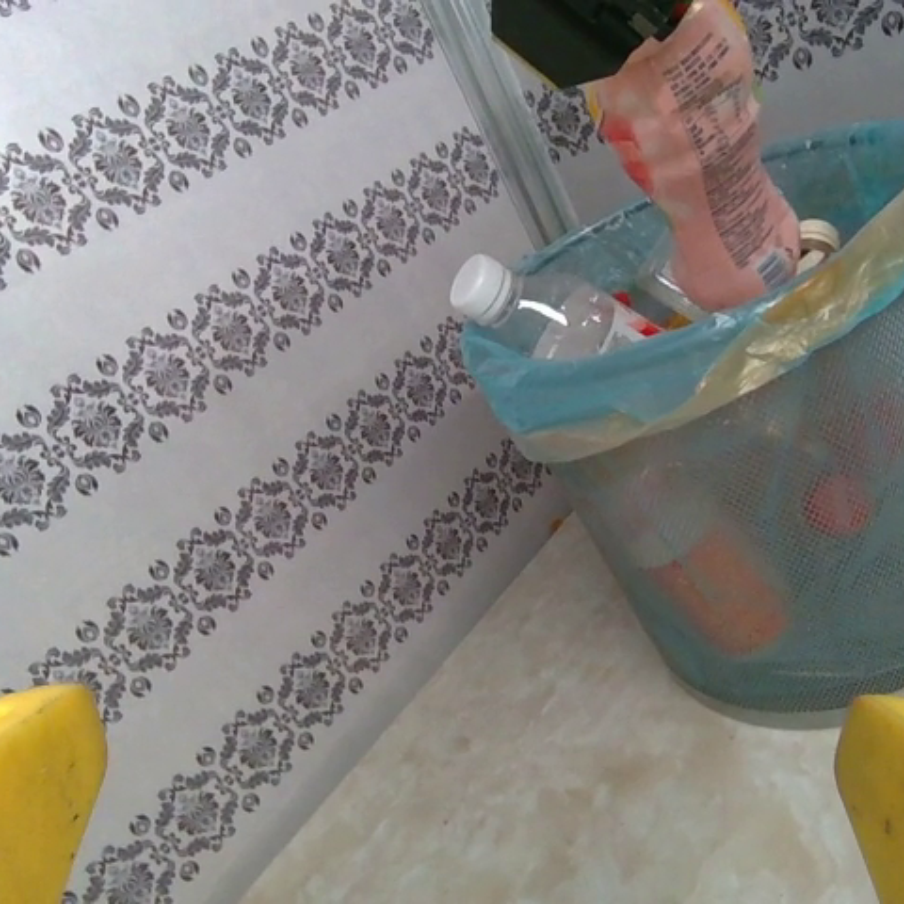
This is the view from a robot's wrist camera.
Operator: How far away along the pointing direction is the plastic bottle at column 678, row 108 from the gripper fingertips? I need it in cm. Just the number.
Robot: 26.0
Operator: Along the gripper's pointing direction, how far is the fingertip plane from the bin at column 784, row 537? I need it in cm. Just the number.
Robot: 25.2
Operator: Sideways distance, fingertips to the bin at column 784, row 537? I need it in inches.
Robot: right by 6.3
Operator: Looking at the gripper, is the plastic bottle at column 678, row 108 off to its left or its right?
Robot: right
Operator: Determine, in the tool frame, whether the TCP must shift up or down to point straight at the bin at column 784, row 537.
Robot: down
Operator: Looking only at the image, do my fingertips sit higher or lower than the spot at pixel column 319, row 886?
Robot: higher
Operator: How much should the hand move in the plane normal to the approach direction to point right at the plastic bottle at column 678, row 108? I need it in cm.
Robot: right by 8.4, up by 6.8
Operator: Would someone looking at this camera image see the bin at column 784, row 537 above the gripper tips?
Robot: yes
